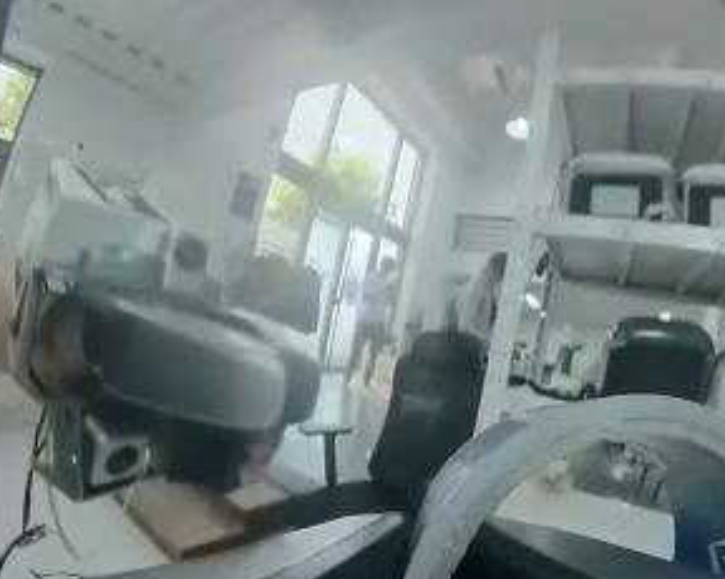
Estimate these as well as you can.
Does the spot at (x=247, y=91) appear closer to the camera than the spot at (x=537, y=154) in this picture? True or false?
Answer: False
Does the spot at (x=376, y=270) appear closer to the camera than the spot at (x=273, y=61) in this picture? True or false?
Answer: False
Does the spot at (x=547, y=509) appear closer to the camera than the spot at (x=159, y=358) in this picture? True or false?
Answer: False
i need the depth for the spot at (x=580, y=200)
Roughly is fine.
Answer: 0.86 meters
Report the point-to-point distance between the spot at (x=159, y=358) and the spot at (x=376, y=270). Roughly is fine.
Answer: 5.31 meters
